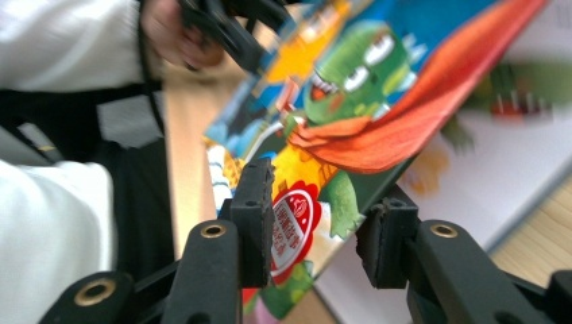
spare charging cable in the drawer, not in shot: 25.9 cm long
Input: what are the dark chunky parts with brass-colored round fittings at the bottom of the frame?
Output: They're the jaws of the gripper the camera is mounted on.
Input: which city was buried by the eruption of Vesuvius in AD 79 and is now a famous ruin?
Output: Pompeii was buried by that eruption, along with nearby Herculaneum.
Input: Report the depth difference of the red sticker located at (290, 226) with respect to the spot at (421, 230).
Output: around 3.5cm
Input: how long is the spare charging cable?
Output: 25.9 cm
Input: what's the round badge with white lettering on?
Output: on the colorful cartoon book
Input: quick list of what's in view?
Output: black gripper jaws, colorful cartoon book, another printed picture behind it, wooden surface, a hand, white clothing, another black device
